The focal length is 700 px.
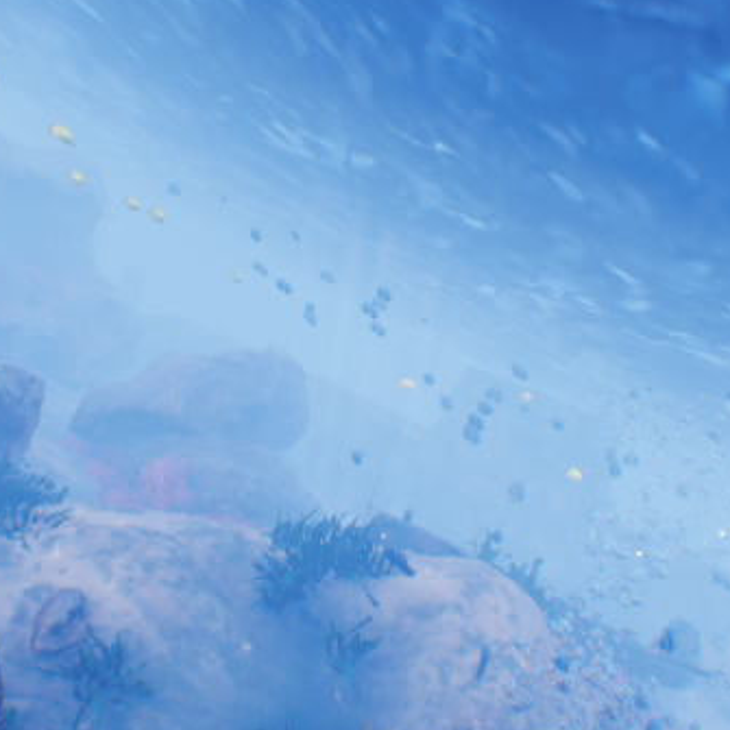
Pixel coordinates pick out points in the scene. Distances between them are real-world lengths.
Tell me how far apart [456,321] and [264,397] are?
1979 cm

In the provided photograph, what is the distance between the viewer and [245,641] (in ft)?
39.3

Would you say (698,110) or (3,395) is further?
(3,395)

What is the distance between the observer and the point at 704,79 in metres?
11.2

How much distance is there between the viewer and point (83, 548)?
1203cm

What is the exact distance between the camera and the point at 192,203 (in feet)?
161

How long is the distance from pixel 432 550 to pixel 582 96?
1115 centimetres

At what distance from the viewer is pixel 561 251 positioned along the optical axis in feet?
72.8

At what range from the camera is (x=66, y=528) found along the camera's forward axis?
12.5 meters

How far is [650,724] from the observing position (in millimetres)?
11934

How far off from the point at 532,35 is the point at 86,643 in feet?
40.6

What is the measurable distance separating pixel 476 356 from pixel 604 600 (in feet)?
71.6

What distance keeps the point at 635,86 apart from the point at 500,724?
11.1 meters

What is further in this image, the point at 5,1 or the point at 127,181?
the point at 127,181

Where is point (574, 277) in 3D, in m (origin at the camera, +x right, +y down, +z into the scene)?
(7.03, -3.06, 24.10)

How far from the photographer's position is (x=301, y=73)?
59.6 ft

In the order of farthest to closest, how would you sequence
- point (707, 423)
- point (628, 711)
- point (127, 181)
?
point (127, 181) → point (707, 423) → point (628, 711)

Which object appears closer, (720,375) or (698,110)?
(698,110)

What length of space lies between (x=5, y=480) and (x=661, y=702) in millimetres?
19269

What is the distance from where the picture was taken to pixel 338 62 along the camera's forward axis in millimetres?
16524

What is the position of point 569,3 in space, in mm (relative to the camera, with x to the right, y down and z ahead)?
(3203, -5745, 10869)

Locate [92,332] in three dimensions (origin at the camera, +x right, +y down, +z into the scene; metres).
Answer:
(-12.98, -1.64, 32.20)

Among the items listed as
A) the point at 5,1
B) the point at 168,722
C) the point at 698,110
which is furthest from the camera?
the point at 5,1
